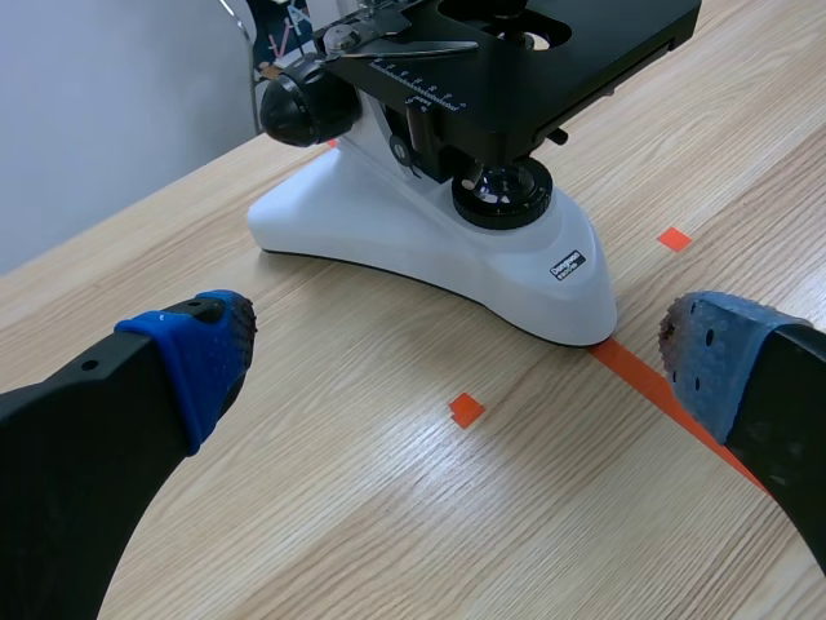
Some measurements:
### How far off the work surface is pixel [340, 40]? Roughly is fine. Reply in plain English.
It's 19 centimeters up.

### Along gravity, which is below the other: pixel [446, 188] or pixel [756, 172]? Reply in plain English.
Pixel [756, 172] is lower.

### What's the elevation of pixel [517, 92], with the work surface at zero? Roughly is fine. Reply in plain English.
Its height is 18 centimeters.

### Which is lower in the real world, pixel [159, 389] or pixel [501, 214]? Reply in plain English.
It's pixel [501, 214].

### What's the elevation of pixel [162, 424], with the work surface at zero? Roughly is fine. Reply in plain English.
Its height is 23 centimeters.

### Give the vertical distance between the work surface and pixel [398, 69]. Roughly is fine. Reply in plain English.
It's 18 centimeters up.

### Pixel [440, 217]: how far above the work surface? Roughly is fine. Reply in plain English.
Its height is 7 centimeters.

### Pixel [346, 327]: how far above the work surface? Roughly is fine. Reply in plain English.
It's 0 centimeters up.

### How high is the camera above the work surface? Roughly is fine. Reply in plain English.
It's 30 centimeters up.

